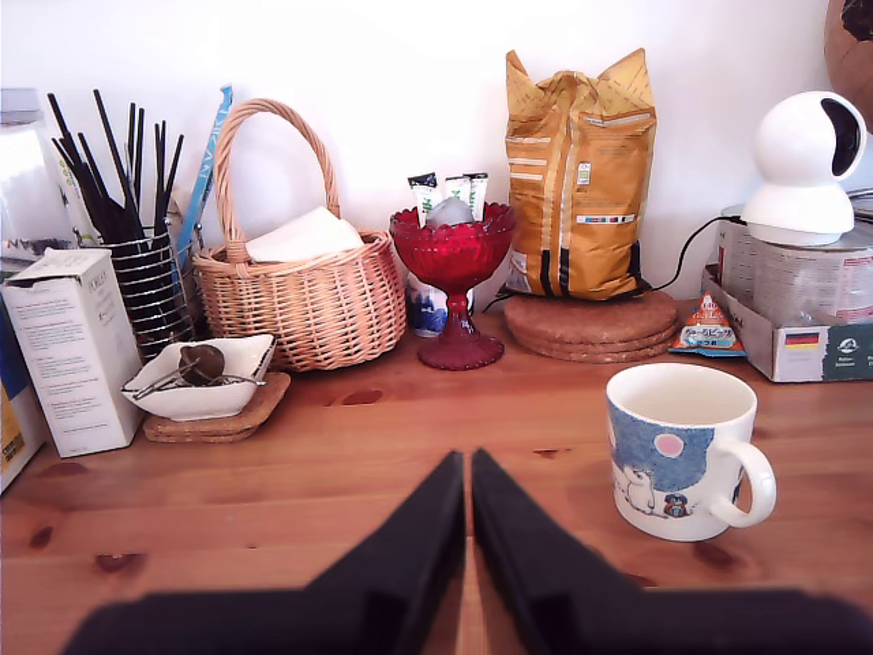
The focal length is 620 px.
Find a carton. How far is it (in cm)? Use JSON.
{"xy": [81, 348], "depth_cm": 46.9}
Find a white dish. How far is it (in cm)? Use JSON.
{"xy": [199, 378], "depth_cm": 51.6}
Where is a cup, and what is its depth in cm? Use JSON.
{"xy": [678, 452], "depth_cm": 34.4}
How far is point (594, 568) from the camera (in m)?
0.083
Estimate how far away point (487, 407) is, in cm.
53.2
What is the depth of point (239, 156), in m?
0.716
